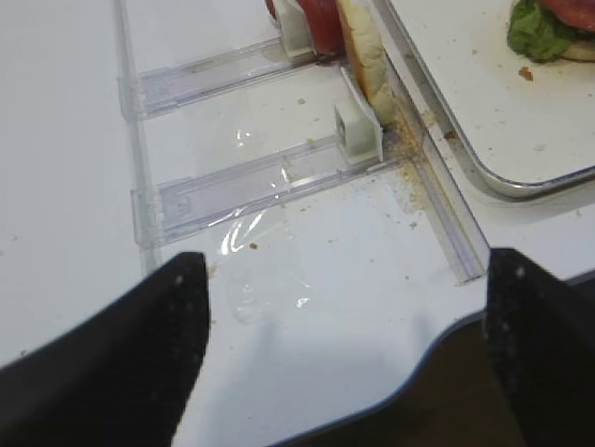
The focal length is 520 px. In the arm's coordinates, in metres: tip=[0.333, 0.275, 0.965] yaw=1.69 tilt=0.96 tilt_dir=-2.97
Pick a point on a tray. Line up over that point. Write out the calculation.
Tray: pixel (581, 122)
Where the gripper would land: (366, 404)
Offset right in the picture ≈ 0.139 m
Offset up in the picture ≈ 0.159 m
Picture right, in the arm's axes = (cos(yaw), sin(yaw)) = (cos(1.69), sin(1.69)) = (-0.119, 0.993)
Picture up, in the arm's axes = (-sin(yaw), cos(yaw)) = (-0.993, -0.119)
Move = offset right · picture right + offset up · picture up = 0.139 · (-0.119, 0.993) + 0.159 · (-0.993, -0.119) = (-0.174, 0.119) m
Target = tip + move = (0.333, 0.275) + (-0.174, 0.119) = (0.159, 0.394) m
Length of the move = √((-0.174)² + 0.119²) = 0.211 m
Lined up before the move (within 0.02 m)? 0.211 ≥ 0.02, so no
